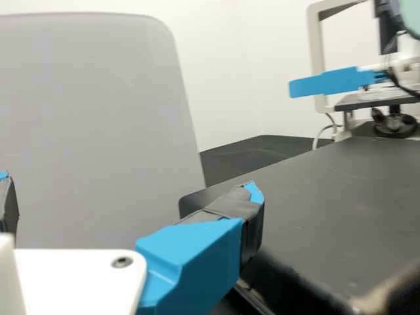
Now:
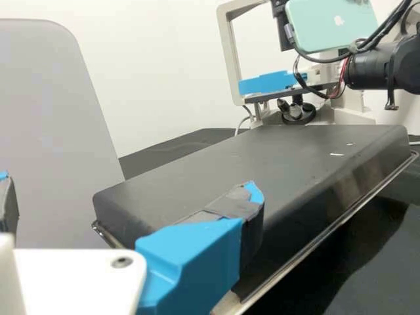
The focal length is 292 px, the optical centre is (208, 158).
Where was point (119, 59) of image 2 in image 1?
[186, 62]
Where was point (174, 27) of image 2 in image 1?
[241, 31]
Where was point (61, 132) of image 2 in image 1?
[151, 130]
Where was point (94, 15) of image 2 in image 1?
[167, 18]
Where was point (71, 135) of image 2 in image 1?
[159, 134]
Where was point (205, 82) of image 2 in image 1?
[268, 87]
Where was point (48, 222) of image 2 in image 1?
[131, 221]
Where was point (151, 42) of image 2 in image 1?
[218, 46]
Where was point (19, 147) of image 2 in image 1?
[113, 143]
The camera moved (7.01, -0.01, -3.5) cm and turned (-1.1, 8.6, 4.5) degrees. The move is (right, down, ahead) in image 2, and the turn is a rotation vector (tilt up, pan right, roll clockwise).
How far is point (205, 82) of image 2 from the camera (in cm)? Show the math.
In image 1: (268, 87)
Lens distortion: small
Without the rotation = (268, 87) rotated by (1.1, -8.6, -4.5) degrees = (218, 80)
Disparity in x = 218 - 205 = 13 px
Pixels from centre = 218 - 208 = 10 px
Depth = (focal length * move right - pixels from centre * move ahead) / disparity = (292 * 7.01 - 10 * (-3.5)) / 13 = (2046.92 - (-35)) / 13 = 2081.92 / 13 = 160.1 cm
